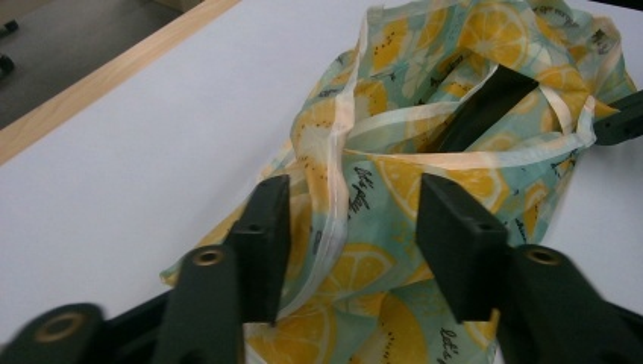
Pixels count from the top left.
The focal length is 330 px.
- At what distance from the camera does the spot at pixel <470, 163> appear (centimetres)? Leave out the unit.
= 14.5
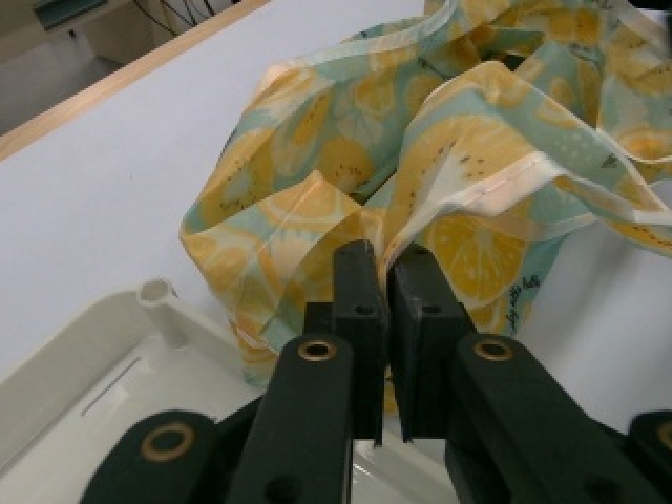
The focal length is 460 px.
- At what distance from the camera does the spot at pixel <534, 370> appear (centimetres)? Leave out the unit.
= 6.5
